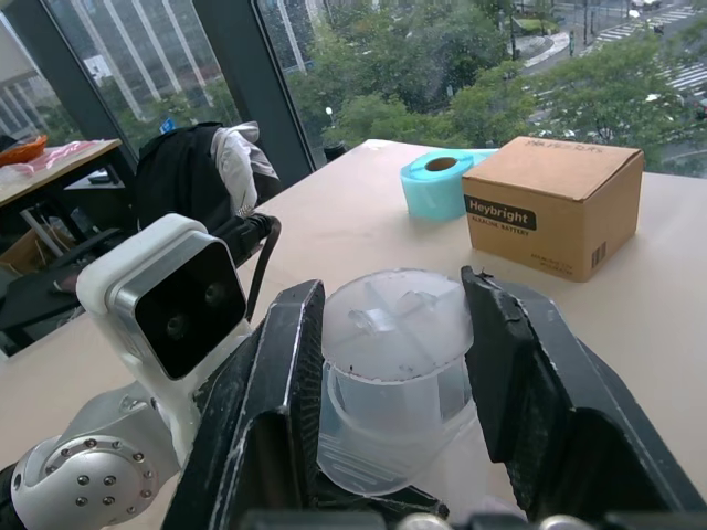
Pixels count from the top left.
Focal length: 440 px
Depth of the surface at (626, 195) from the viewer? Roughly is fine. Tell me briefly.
Approximately 0.36 m.
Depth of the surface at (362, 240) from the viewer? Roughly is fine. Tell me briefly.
Approximately 0.53 m.
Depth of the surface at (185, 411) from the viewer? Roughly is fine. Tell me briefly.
Approximately 0.16 m.
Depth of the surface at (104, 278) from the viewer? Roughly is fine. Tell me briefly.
Approximately 0.13 m.
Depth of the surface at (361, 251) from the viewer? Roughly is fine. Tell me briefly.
Approximately 0.52 m.
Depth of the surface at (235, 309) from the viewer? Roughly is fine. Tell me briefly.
Approximately 0.17 m.
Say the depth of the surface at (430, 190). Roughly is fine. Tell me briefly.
0.49 m.
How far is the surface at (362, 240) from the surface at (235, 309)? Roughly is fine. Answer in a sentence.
It comes to 0.38 m.
